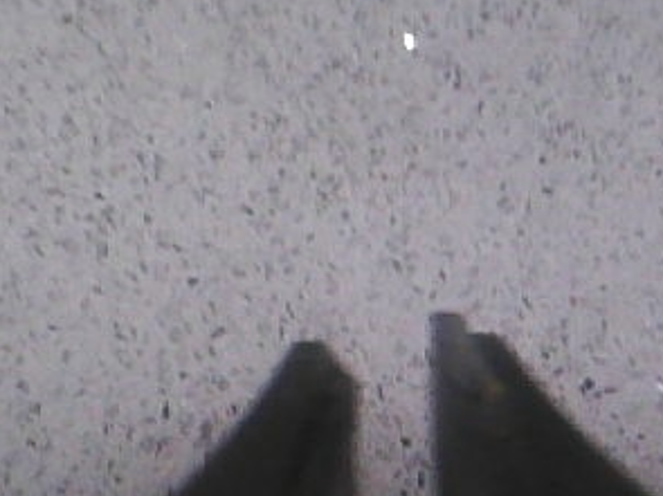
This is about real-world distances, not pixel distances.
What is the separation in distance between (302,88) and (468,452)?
0.563 feet

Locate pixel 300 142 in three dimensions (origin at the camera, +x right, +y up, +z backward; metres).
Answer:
(-0.007, 0.024, -0.254)

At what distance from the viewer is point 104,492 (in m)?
0.223

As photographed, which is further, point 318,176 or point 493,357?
point 318,176

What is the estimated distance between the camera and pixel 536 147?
0.251 meters

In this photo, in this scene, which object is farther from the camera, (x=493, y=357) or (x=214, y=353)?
(x=214, y=353)

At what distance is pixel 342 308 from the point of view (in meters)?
0.237

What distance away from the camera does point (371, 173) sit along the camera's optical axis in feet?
0.820

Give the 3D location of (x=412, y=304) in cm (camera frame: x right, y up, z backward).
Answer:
(1.7, -1.2, -23.6)

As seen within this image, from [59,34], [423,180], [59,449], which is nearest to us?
[59,449]

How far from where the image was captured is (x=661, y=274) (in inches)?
9.30

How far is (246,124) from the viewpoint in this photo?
257mm

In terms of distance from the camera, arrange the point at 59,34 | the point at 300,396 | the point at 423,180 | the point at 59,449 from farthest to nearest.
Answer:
1. the point at 59,34
2. the point at 423,180
3. the point at 59,449
4. the point at 300,396

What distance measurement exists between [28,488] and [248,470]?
0.146 meters

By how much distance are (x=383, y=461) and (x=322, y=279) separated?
0.041m

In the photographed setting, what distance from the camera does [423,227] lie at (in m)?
0.243

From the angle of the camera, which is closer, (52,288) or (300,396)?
(300,396)

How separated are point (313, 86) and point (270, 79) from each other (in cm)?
1.0

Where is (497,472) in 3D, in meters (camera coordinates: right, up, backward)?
(0.013, -0.018, -0.090)

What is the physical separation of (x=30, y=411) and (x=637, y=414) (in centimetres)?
12.3

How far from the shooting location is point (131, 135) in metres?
0.258

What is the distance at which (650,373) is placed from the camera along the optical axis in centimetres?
22.7

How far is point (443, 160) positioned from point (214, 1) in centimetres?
7.2
